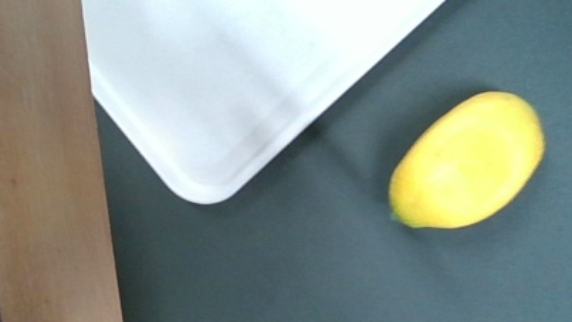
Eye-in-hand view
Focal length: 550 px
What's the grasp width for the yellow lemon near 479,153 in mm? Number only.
54
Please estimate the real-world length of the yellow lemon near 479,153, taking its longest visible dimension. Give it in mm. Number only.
84
